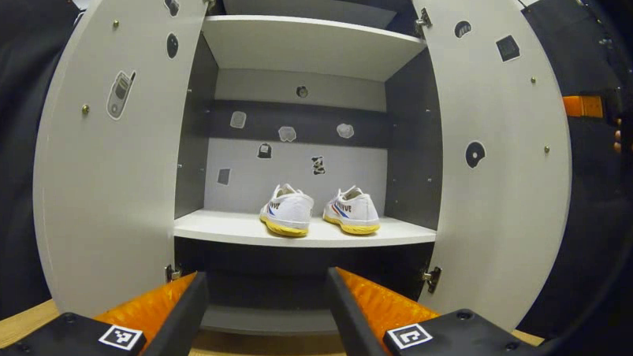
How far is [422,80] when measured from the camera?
1.652 ft

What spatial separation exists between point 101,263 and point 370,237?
0.38m

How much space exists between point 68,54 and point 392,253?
691mm

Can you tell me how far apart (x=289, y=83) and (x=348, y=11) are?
29.9 cm

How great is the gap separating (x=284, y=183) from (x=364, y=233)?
312 mm

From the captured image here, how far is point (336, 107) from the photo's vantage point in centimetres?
68.1

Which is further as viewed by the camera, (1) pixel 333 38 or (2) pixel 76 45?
(1) pixel 333 38

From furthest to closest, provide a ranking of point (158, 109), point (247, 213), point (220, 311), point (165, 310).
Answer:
point (247, 213) → point (220, 311) → point (158, 109) → point (165, 310)

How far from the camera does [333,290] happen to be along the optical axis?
0.14 m

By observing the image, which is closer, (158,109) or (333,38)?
(158,109)

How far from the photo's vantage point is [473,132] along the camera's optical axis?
1.114ft

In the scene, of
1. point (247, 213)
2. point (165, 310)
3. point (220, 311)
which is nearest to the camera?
point (165, 310)

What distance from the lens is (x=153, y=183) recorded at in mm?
273

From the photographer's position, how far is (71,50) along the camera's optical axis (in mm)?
91

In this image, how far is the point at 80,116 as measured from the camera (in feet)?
0.40

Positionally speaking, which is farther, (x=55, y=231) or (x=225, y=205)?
(x=225, y=205)

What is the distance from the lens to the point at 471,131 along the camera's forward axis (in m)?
0.34

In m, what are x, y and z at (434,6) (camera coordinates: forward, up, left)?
(0.355, 0.374, -0.268)

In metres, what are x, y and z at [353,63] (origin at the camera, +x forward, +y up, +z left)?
(0.591, 0.332, -0.109)

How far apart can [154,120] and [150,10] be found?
0.528ft

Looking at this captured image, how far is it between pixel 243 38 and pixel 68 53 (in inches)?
17.88

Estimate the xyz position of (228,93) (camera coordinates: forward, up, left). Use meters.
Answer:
(0.623, 0.265, 0.236)

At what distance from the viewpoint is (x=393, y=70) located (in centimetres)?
61.1
